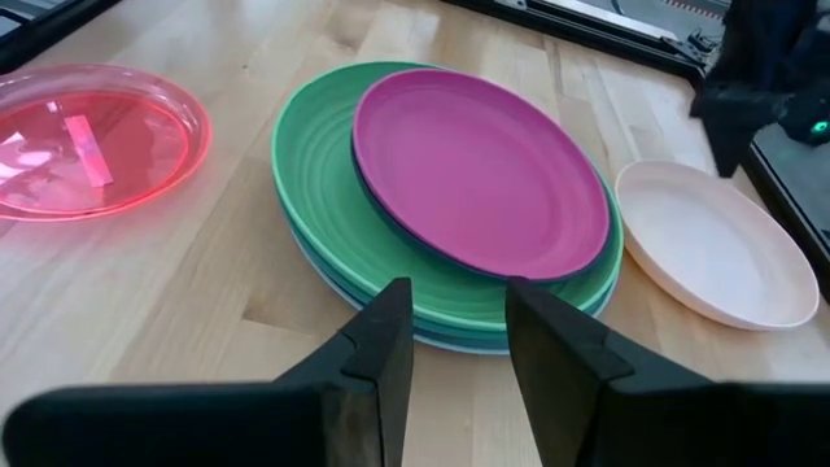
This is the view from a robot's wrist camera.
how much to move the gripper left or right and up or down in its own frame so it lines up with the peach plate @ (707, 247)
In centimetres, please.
25.8 cm to the right, 9.1 cm down
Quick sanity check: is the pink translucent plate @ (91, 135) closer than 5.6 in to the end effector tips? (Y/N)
N
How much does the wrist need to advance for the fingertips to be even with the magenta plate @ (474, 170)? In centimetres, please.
20.5 cm
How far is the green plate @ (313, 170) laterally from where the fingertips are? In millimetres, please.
78 mm to the left
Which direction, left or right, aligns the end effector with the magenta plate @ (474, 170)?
Right
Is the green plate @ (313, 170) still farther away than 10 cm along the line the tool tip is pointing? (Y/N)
Y
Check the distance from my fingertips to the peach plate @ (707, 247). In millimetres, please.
379 mm
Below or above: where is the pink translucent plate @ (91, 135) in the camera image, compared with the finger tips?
Above
